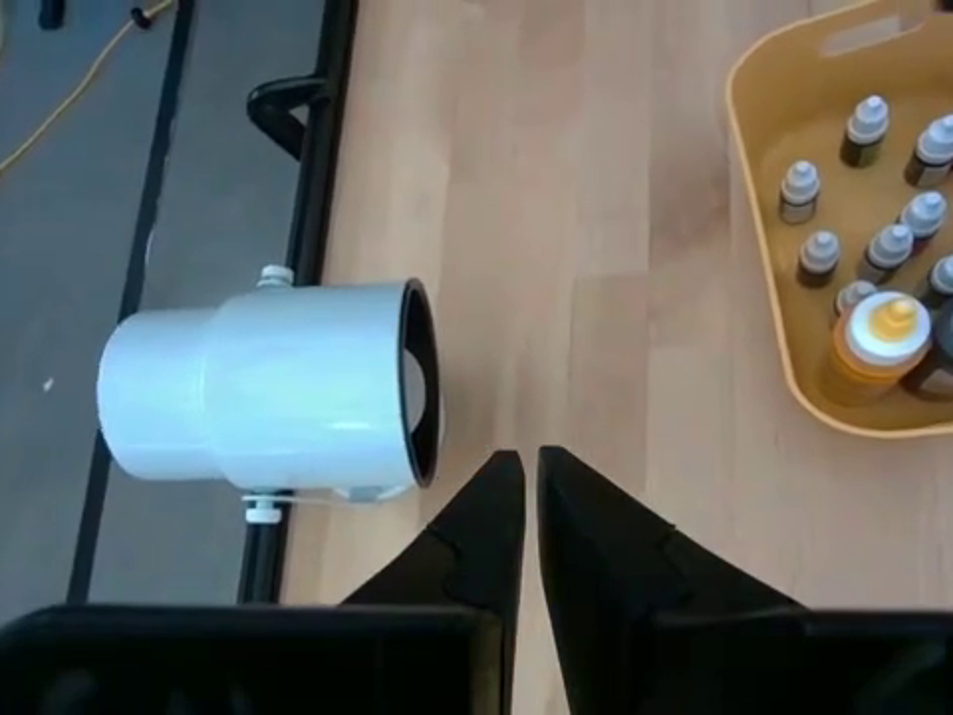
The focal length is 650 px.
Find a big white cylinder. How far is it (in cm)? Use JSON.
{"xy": [272, 394], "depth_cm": 28.8}
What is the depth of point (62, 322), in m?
1.83
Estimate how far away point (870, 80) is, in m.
0.34
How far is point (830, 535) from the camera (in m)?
0.32
